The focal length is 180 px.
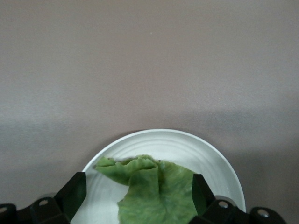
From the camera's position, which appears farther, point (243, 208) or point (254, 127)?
point (254, 127)

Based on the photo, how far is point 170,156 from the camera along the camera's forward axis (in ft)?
0.708

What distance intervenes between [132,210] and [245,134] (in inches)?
6.68

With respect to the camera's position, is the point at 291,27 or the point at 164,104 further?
the point at 291,27

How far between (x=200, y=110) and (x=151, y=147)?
0.257 feet

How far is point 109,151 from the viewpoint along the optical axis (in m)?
0.200

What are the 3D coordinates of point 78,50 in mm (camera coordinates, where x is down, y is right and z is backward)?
(-78, -88, -219)

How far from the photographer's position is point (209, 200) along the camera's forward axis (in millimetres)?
114

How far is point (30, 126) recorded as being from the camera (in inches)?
8.31

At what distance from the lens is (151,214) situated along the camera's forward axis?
0.208 m

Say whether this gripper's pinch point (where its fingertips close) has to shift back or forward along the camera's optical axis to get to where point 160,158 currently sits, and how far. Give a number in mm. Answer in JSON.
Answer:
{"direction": "forward", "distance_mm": 51}

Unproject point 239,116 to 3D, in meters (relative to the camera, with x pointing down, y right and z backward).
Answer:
(0.004, 0.116, -0.236)

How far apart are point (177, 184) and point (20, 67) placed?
0.755ft

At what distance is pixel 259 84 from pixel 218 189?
147mm

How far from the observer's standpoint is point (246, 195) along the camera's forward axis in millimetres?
234

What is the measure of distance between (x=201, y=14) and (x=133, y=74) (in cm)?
12.0

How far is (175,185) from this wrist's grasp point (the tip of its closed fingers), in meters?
0.065

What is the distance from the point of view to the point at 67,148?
8.46 inches

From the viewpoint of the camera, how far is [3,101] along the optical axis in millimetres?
209

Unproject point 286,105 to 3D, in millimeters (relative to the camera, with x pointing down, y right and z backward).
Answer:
(-12, 184, -243)

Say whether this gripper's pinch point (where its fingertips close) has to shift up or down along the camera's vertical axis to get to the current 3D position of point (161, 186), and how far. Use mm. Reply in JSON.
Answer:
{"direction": "down", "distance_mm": 22}

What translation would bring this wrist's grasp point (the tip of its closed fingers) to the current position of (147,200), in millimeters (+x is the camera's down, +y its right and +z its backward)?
(36, 6, -41)

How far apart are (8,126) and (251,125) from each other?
0.299 meters

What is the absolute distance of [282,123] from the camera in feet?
0.793

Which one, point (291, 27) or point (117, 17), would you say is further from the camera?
point (291, 27)
